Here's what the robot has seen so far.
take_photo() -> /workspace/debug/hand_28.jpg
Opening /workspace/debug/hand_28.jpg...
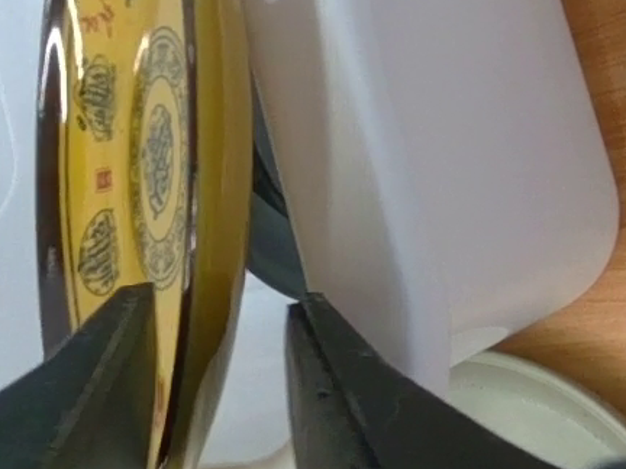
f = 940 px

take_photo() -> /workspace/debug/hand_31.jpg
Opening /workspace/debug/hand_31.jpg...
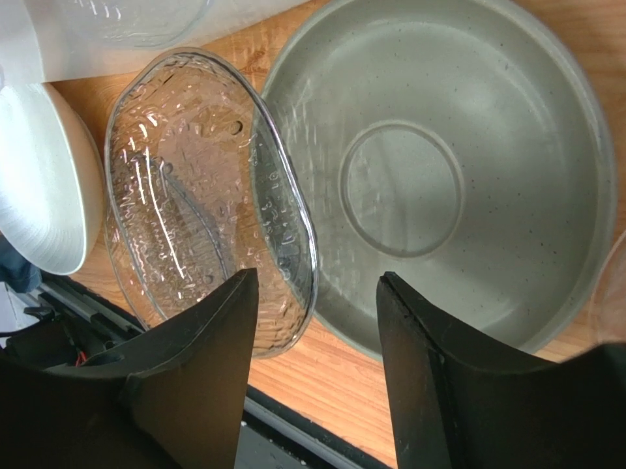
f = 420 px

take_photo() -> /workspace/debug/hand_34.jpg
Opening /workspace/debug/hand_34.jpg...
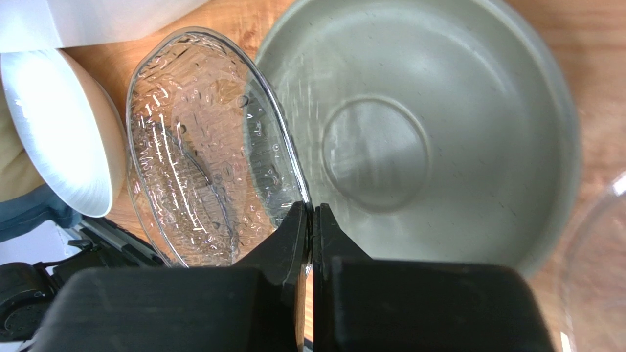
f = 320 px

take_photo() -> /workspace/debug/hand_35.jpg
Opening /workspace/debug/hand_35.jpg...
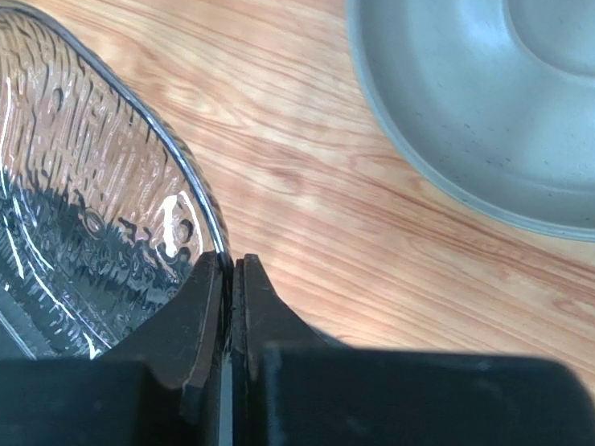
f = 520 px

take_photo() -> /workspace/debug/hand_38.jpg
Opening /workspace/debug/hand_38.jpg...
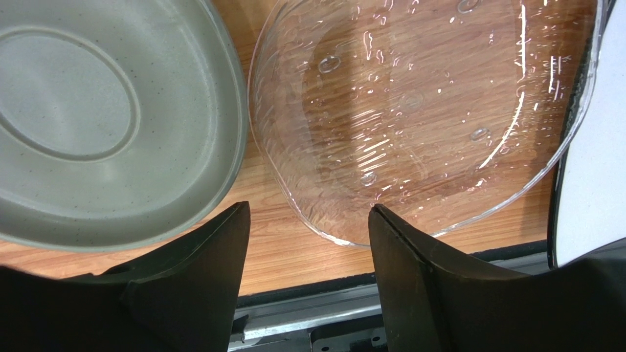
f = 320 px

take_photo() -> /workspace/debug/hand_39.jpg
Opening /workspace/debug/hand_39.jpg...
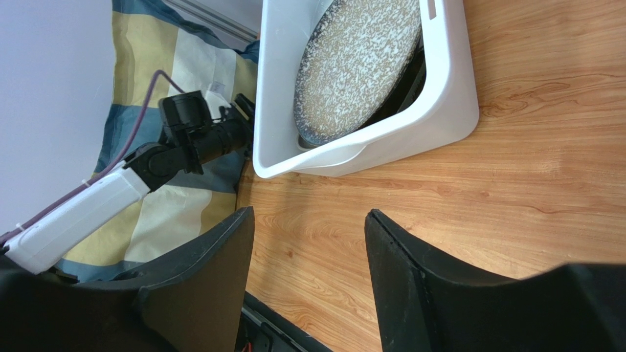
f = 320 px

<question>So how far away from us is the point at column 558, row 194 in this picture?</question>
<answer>12.0 inches</answer>
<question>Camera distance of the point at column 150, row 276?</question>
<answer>2.6 inches</answer>
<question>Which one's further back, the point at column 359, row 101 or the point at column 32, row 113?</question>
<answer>The point at column 32, row 113</answer>
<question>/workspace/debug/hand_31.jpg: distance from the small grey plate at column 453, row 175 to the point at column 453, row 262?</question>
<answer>1.3 inches</answer>
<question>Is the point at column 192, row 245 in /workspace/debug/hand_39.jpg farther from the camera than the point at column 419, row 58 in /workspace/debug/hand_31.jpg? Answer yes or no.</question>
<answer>No</answer>
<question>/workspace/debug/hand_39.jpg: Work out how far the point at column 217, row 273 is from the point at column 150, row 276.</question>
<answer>1.0 inches</answer>
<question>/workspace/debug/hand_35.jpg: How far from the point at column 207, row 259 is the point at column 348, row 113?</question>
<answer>3.5 inches</answer>
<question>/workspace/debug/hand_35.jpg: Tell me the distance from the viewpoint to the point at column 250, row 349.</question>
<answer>3.2 inches</answer>
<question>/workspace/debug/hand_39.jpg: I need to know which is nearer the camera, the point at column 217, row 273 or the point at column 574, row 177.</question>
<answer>The point at column 217, row 273</answer>
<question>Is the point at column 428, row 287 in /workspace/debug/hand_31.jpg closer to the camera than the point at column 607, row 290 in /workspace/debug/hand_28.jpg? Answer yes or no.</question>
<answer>Yes</answer>
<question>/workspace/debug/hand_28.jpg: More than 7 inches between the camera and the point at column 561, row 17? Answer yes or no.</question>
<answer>Yes</answer>
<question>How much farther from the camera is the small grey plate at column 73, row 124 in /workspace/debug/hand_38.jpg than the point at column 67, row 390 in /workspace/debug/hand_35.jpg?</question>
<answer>4.1 inches</answer>
